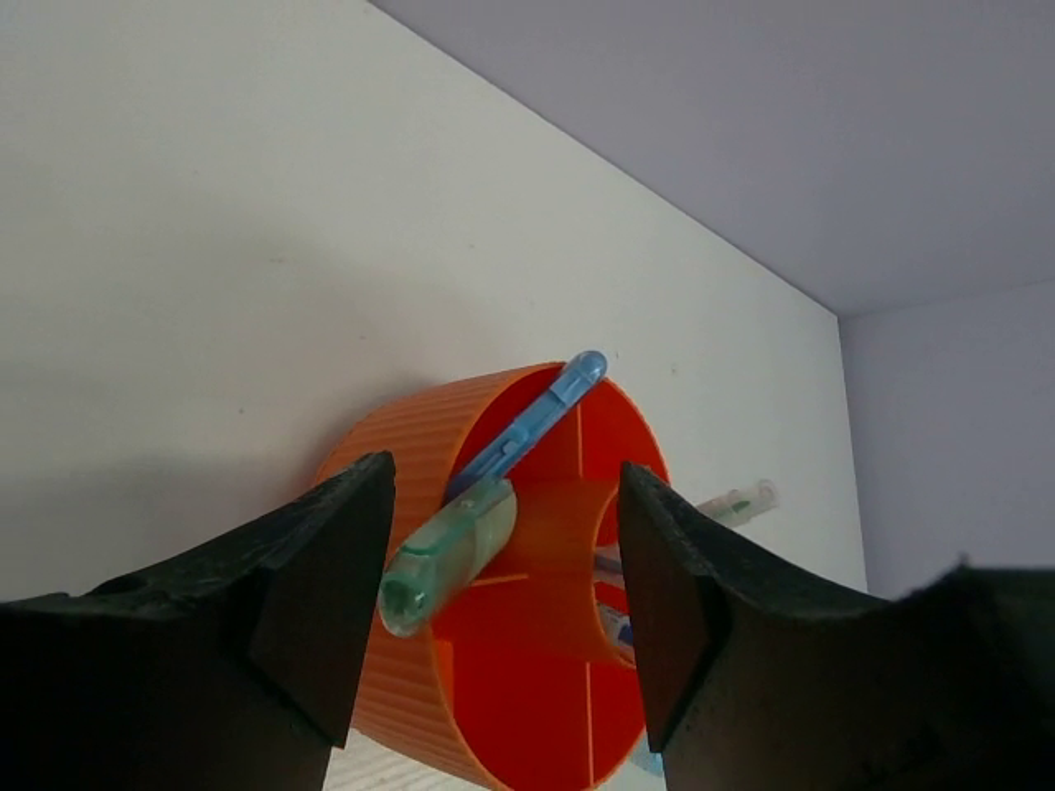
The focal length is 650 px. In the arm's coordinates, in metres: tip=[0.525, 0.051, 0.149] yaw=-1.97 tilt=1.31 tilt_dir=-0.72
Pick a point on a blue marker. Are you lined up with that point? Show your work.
Blue marker: pixel (587, 366)
Spot straight below the gripper: (233, 511)
Error right in the image ≈ 0.068 m
Error up in the image ≈ 0.048 m
Image right, in the arm's axes = (cos(yaw), sin(yaw)) = (cos(-1.97), sin(-1.97)) = (-0.389, -0.921)
Image up, in the arm's axes = (-sin(yaw), cos(yaw)) = (0.921, -0.389)
Move = error right × image right + error up × image up = 0.068 × (-0.389, -0.921) + 0.048 × (0.921, -0.389) = (0.018, -0.081) m
Goal = tip + move = (0.525, 0.051) + (0.018, -0.081) = (0.543, -0.030) m
Distance to move = √(0.018² + (-0.081)²) = 0.083 m
Lined up (within 0.02 m)? 0.083 ≥ 0.02, so no
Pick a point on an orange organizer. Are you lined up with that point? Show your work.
Orange organizer: pixel (506, 696)
Spot straight below the gripper: (233, 511)
Error right in the image ≈ 0.091 m
Error up in the image ≈ -0.066 m
Image right, in the arm's axes = (cos(yaw), sin(yaw)) = (cos(-1.97), sin(-1.97)) = (-0.389, -0.921)
Image up, in the arm's axes = (-sin(yaw), cos(yaw)) = (0.921, -0.389)
Move = error right × image right + error up × image up = 0.091 × (-0.389, -0.921) + (-0.066) × (0.921, -0.389) = (-0.096, -0.058) m
Goal = tip + move = (0.525, 0.051) + (-0.096, -0.058) = (0.429, -0.007) m
Distance to move = √((-0.096)² + (-0.058)²) = 0.112 m
Lined up (within 0.02 m)? 0.112 ≥ 0.02, so no
